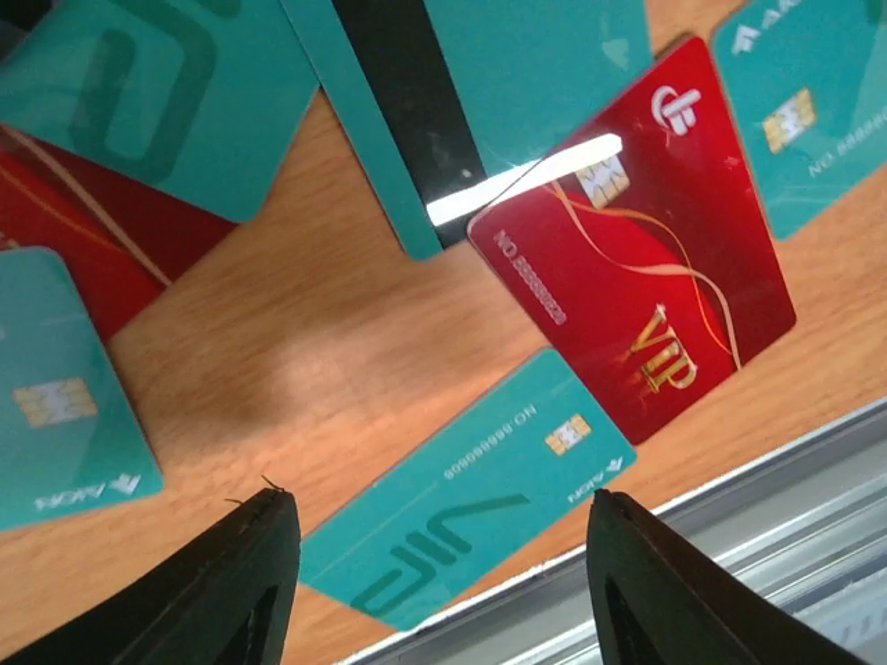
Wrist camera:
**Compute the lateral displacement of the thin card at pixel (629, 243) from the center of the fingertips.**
Right: 3.8 centimeters

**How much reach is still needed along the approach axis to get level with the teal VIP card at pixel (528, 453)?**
About 3.8 centimeters

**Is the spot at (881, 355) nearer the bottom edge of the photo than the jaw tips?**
No

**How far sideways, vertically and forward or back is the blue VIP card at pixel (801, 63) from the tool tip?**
Right: 6.8 centimeters; up: 7.3 centimeters; forward: 4.5 centimeters

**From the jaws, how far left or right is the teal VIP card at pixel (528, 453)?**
Right: 2.1 centimeters

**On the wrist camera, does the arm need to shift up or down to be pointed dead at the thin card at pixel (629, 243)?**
Up

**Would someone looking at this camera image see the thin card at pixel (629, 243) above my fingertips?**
Yes

